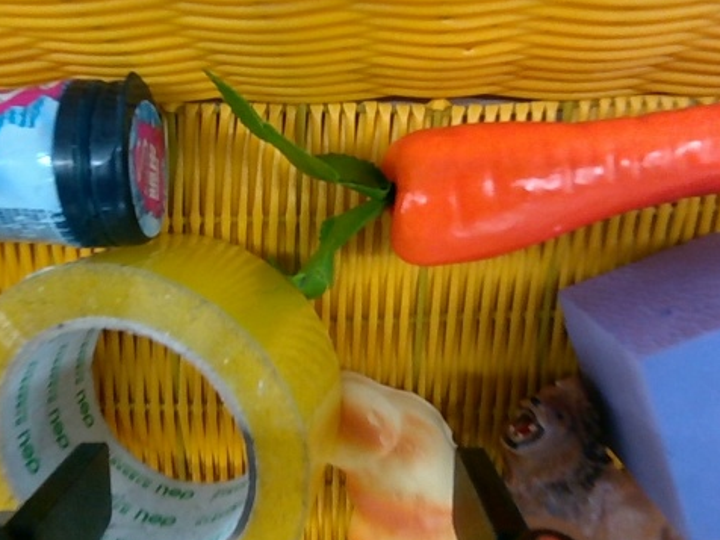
**Question:** Determine whether the purple block at (701, 368) is positioned at a distance of less than 10 inches from the camera. (yes/no)
**Answer:** yes

**Question:** Let me know the depth of the tape at (139, 398).
**Answer:** 8.4 inches

**Question:** does pixel (324, 180) exceed 13 inches in distance from the camera
(yes/no)
**Answer:** no

**Question:** camera distance: pixel (37, 241) less than the croissant at (397, 486)? (yes/no)
**Answer:** yes

**Question:** Does the small brown toy at (566, 465) fall at a range of less than 4 inches from the camera? (yes/no)
**Answer:** no

**Question:** Depth ordering question: pixel (713, 67) in front of pixel (431, 273) relative to the camera? (yes/no)
**Answer:** yes

**Question:** I need to know if pixel (2, 120) is closer than 3.4 inches to the camera. (yes/no)
**Answer:** no

**Question:** How far would I have to move to get from pixel (226, 50) to pixel (431, 273) in a straight line?
**Answer:** 3.9 inches

